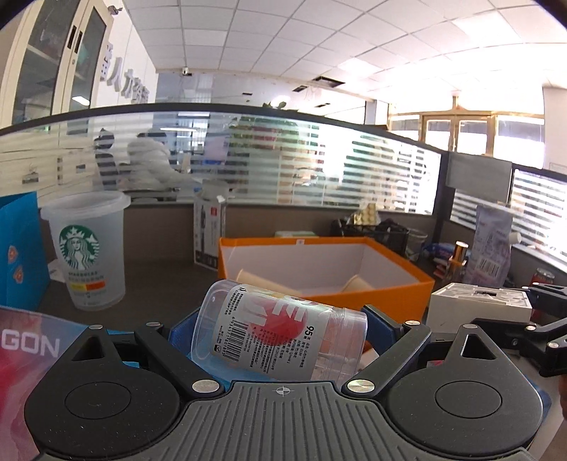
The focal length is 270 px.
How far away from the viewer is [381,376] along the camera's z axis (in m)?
0.07

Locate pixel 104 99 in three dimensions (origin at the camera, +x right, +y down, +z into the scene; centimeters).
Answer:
(-170.8, -138.3, 179.1)

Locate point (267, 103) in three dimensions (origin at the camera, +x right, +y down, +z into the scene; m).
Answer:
(-0.336, -2.814, 4.717)

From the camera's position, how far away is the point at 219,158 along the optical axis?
52.8cm

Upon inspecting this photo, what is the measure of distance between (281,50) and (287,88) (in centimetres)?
161.7

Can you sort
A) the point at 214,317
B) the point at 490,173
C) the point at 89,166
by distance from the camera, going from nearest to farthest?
the point at 214,317 → the point at 89,166 → the point at 490,173

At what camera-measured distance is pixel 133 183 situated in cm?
48.9

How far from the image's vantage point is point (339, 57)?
10.124ft

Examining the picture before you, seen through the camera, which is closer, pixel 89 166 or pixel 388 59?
pixel 89 166

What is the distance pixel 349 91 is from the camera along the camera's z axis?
471.1 cm

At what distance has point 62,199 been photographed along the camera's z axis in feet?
1.10

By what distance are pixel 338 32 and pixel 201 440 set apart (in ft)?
11.30

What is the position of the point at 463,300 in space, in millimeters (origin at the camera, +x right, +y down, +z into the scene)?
(133, 41, 161)

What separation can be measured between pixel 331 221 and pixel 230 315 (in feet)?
1.83

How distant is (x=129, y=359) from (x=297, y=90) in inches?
220.52

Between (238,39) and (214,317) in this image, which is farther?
(238,39)

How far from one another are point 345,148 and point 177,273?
18.82 inches

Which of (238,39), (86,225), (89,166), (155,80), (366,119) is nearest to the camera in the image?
(86,225)

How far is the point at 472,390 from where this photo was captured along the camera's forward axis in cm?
4.9

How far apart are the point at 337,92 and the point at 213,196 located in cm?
541.9

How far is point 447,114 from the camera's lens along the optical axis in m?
3.57

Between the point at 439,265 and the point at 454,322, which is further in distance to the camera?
the point at 439,265

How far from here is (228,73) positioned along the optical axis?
13.635 feet
